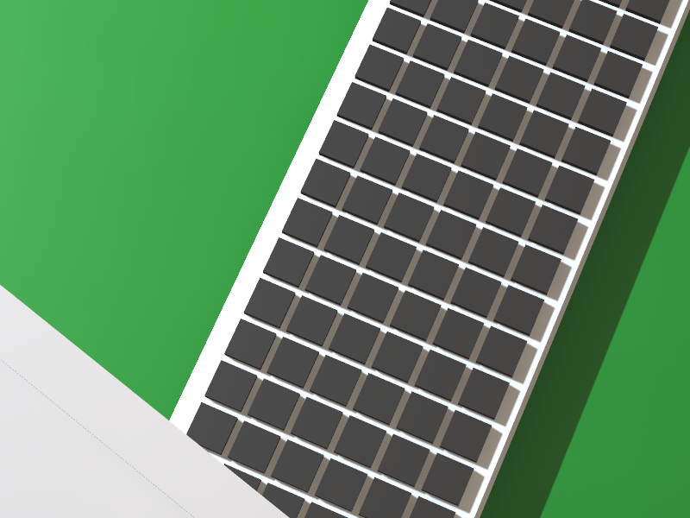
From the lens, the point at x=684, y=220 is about 724 mm away.
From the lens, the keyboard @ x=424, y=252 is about 703 mm away.
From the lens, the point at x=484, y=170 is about 713 mm away.
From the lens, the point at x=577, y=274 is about 704 mm away.
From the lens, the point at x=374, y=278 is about 700 mm away.
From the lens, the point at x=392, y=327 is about 696 mm away.
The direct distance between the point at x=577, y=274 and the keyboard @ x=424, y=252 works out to 64 mm.
